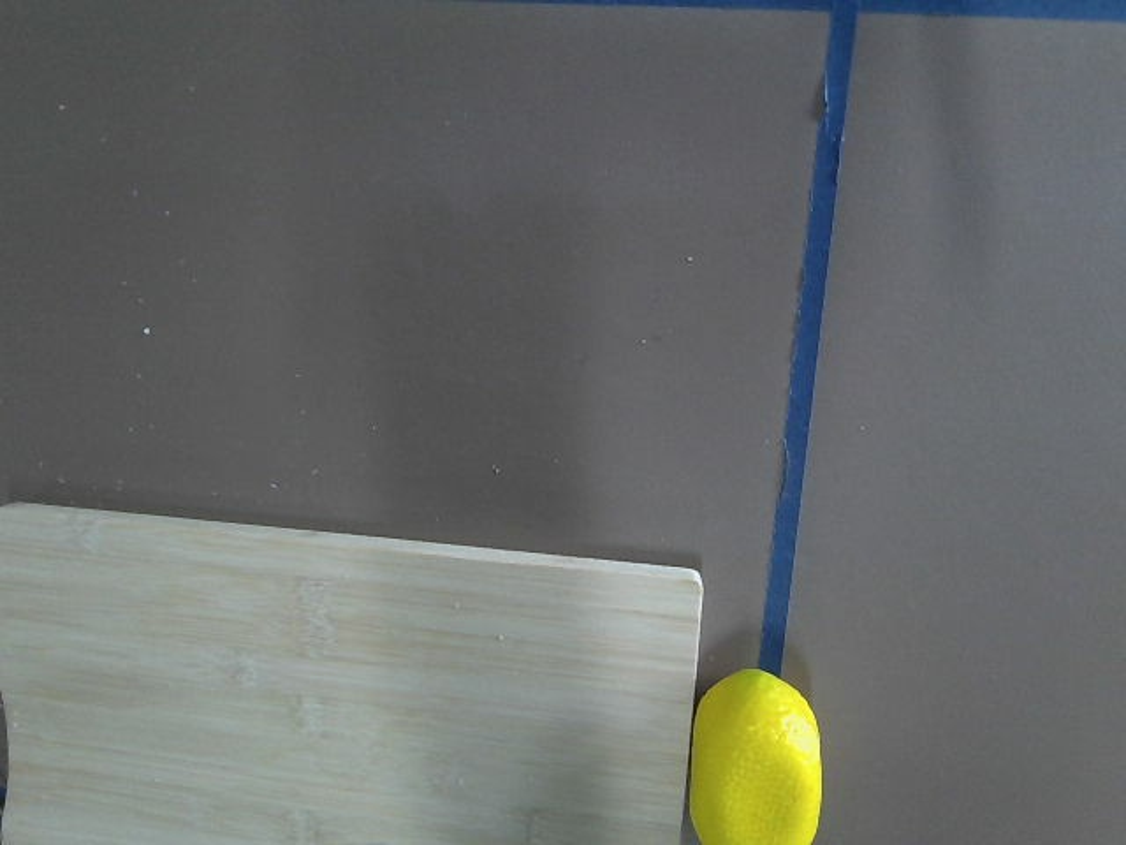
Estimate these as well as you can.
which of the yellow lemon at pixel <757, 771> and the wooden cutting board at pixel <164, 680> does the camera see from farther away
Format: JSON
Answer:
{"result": "wooden cutting board"}
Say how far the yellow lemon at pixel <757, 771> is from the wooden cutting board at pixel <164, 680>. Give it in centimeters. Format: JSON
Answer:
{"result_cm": 27.0}
